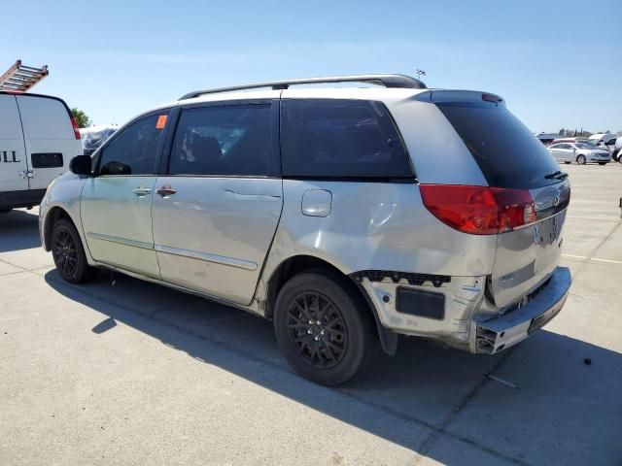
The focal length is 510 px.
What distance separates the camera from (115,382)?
10.8 feet

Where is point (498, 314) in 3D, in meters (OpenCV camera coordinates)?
(1.03, 0.45, 2.81)

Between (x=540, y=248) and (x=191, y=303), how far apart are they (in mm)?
3087

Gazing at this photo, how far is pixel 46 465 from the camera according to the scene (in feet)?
8.17

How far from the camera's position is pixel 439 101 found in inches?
114

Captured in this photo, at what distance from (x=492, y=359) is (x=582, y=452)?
1084mm

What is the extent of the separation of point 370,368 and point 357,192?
129 cm

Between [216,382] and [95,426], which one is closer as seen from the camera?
[95,426]

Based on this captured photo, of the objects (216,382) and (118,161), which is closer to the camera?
(216,382)

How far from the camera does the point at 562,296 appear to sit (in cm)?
326

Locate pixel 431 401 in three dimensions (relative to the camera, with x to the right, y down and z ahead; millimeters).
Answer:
(726, 1020, 3084)

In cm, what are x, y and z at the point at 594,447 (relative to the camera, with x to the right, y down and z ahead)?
(146, 111, 264)

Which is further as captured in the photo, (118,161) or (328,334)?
(118,161)

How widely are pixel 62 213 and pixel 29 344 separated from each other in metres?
1.84

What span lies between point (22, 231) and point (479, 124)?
807cm

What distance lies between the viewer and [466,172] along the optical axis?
2664 millimetres

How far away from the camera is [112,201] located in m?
4.47

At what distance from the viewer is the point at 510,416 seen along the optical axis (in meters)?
2.92

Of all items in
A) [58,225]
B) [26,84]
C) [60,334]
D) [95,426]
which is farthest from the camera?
[26,84]

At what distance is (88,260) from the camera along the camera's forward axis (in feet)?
16.4

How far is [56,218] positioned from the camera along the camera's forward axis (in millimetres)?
5375

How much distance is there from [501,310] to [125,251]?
10.3 feet

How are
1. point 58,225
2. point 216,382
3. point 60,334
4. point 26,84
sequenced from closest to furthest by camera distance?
point 216,382
point 60,334
point 58,225
point 26,84
